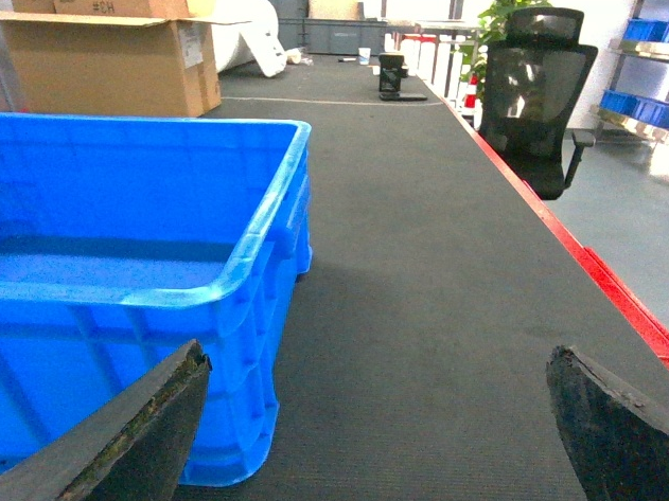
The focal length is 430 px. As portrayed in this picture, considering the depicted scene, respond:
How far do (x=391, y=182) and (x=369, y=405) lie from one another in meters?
0.537

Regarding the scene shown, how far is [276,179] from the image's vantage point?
0.333 metres

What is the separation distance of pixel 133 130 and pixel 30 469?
1.578 feet

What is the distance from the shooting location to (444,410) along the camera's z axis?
34.9cm

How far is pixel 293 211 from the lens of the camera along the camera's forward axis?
35.4 cm

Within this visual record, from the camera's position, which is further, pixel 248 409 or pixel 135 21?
pixel 135 21

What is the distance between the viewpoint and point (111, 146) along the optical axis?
49.2 centimetres

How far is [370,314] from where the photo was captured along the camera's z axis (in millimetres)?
460

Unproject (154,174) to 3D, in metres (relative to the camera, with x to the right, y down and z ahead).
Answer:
(-0.213, -0.090, 0.506)

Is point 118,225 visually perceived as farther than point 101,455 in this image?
Yes

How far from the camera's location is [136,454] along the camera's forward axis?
6.9 cm

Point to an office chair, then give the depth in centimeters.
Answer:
(537, 97), 200.3 centimeters

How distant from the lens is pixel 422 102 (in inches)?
57.30

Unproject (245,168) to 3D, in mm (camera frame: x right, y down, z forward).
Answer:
(-102, -94, 493)

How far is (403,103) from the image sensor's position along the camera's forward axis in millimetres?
1435

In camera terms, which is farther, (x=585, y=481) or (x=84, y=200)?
(x=84, y=200)

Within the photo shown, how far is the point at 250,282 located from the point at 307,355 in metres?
0.173

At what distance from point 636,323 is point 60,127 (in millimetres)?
675
